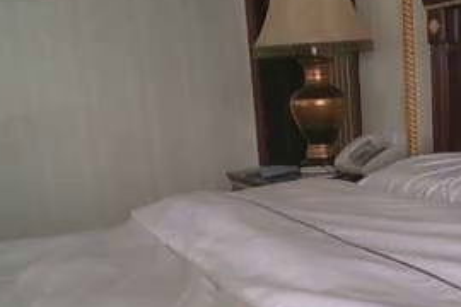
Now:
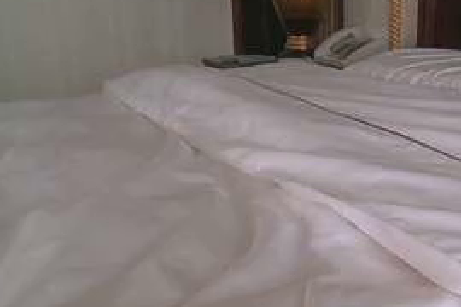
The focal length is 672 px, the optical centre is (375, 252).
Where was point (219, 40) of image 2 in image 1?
[244, 150]
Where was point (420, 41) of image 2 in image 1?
[437, 144]
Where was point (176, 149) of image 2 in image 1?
[198, 290]
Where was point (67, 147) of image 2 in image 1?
[92, 296]
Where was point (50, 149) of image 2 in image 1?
[76, 299]
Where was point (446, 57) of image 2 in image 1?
out of view
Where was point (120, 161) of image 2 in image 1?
out of view
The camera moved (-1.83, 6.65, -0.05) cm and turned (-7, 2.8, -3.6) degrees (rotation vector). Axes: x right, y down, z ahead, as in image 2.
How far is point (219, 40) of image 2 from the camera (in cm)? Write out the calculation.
Match in image 1: (244, 150)
Lens distortion: small
With the camera's turn undone = (244, 150) rotated by (7, -2.8, 3.6) degrees = (215, 53)
Shift in y = 53 - 40 = 13 px
Pixels from centre = 53 - 252 = -199 px
Depth = (focal length * move down - pixels from centre * move ahead) / shift = (672 * 6.65 - (-199) * (-0.05)) / 13 = (4468.8 - 9.95) / 13 = 4458.85 / 13 = 343.0 cm
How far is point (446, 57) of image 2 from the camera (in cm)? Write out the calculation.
Match in image 1: out of view, so can't triangulate
Estimated depth: about 168.1 cm
